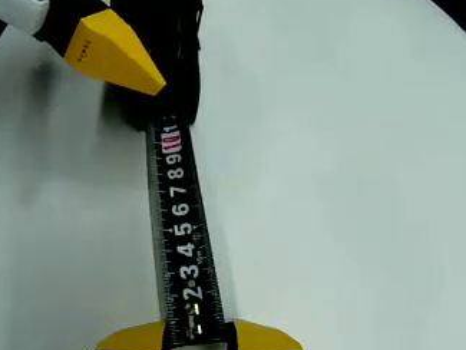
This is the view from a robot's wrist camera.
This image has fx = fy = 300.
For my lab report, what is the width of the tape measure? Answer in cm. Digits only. 2.2
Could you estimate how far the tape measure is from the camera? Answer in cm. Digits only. 11.4
